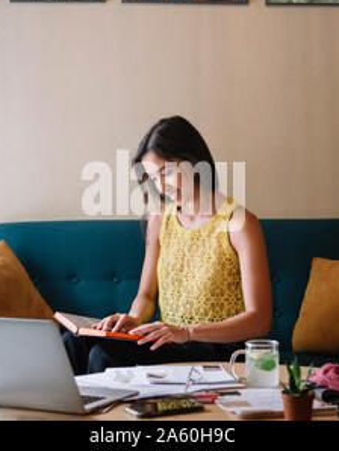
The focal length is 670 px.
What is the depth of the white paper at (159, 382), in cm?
145.3
